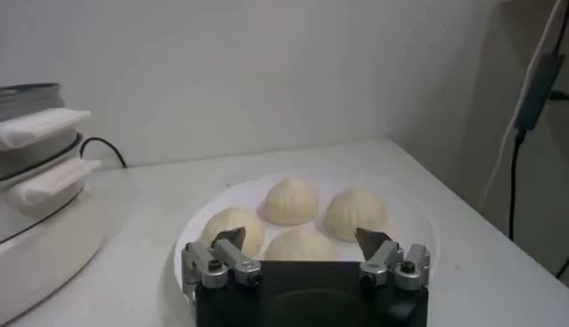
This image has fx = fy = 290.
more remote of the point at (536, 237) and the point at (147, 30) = The point at (536, 237).
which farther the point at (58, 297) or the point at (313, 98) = The point at (313, 98).
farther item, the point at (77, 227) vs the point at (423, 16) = The point at (423, 16).
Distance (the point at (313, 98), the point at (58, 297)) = 536 mm.
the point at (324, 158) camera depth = 659 mm.
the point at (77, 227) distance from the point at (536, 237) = 1041 mm.
